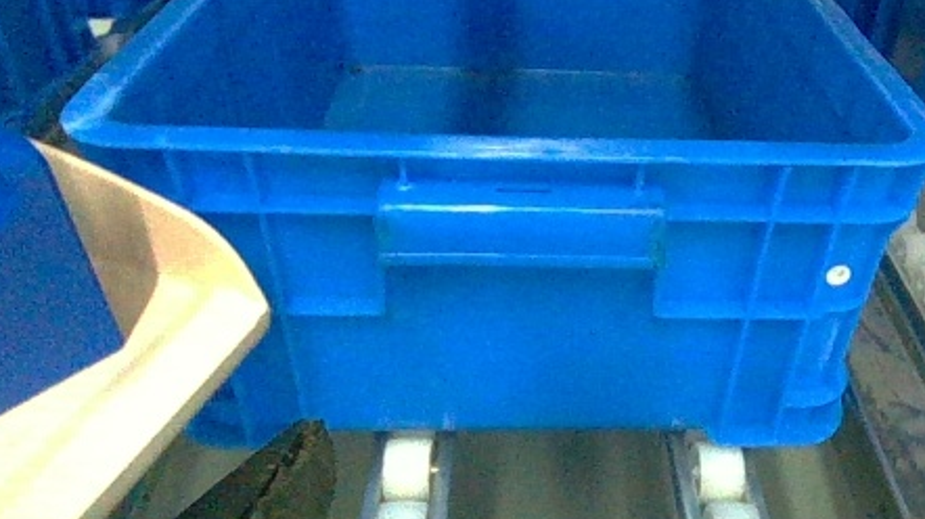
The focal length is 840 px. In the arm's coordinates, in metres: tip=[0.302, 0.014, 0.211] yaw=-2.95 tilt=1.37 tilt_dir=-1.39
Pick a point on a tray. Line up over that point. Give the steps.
Tray: at (116, 369)
Where the gripper would land: below the image
Error right in the image: about -0.156 m
Error up in the image: about 0.117 m
Image right, in the arm's axes = (cos(yaw), sin(yaw)) = (cos(-2.95), sin(-2.95)) = (-0.982, -0.190)
Image up, in the arm's axes = (-sin(yaw), cos(yaw)) = (0.190, -0.982)
Move = error right * image right + error up * image up = -0.156 * (-0.982, -0.190) + 0.117 * (0.190, -0.982) = (0.175, -0.085) m
New position = tip + move = (0.302, 0.014) + (0.175, -0.085) = (0.477, -0.071) m
Length of the move = sqrt(0.175^2 + (-0.085)^2) = 0.195 m
Lined up before the move (within 0.02 m)? 0.195 >= 0.02, so no
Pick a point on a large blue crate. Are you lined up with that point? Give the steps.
Large blue crate: at (509, 162)
Where the gripper would land: below the image
Error right in the image: about -0.032 m
Error up in the image: about 0.176 m
Image right, in the arm's axes = (cos(yaw), sin(yaw)) = (cos(-2.95), sin(-2.95)) = (-0.982, -0.190)
Image up, in the arm's axes = (-sin(yaw), cos(yaw)) = (0.190, -0.982)
Move = error right * image right + error up * image up = -0.032 * (-0.982, -0.190) + 0.176 * (0.190, -0.982) = (0.065, -0.167) m
New position = tip + move = (0.302, 0.014) + (0.065, -0.167) = (0.367, -0.153) m
Length of the move = sqrt(0.065^2 + (-0.167)^2) = 0.179 m
Lined up (within 0.02 m)? 0.179 >= 0.02, so no
